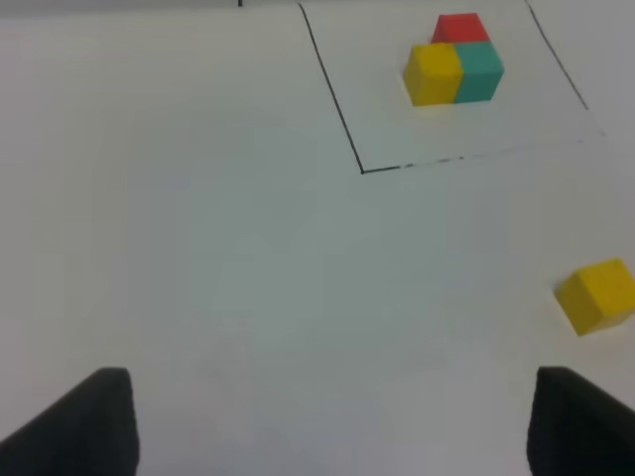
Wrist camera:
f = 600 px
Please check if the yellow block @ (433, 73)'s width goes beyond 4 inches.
no
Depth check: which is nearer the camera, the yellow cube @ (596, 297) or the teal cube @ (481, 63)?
yellow cube
